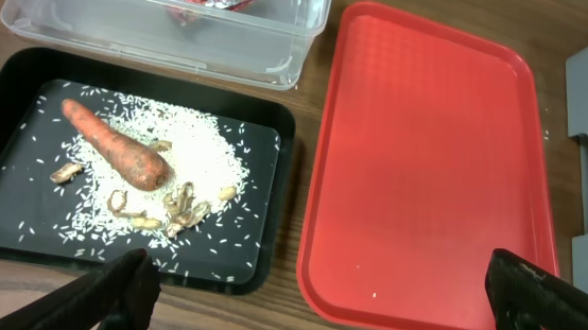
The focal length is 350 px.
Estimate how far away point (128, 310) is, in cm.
8.3
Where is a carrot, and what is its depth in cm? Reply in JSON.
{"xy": [141, 166], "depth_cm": 30.3}
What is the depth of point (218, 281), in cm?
31.0
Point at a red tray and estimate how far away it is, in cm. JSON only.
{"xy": [429, 191], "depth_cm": 40.3}
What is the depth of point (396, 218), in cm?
37.9
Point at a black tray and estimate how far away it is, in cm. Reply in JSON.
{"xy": [35, 71], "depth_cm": 33.4}
